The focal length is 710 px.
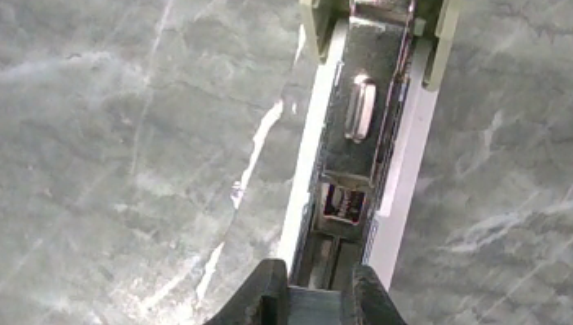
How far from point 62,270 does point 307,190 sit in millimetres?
84

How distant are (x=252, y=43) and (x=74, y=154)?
58mm

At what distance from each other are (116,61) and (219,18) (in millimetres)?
30

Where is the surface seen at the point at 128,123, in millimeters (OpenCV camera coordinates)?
(-42, -10, 195)

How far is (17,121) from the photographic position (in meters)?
0.201

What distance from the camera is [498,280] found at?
17.9cm

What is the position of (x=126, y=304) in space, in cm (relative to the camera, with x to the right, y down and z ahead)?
(-4.4, 4.0, 20.0)

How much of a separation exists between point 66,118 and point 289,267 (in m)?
0.081

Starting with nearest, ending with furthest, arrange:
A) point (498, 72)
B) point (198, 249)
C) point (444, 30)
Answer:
point (444, 30) → point (498, 72) → point (198, 249)

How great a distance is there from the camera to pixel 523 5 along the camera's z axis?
0.172 m

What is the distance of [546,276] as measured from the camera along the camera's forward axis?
0.580 ft

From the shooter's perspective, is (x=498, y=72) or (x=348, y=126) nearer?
(x=348, y=126)

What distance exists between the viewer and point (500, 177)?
0.177 meters

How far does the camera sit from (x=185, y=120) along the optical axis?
0.191m

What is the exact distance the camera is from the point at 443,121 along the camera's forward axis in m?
0.178

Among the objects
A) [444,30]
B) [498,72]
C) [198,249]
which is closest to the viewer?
[444,30]

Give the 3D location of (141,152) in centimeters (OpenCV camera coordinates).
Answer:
(-3.9, -0.2, 19.5)

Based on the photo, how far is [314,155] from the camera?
15.9 centimetres

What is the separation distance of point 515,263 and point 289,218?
59 mm

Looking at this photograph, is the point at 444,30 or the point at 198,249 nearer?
the point at 444,30

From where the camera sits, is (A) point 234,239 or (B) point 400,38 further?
(A) point 234,239

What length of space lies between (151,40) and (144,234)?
5.2 centimetres

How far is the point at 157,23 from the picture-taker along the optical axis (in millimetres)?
190
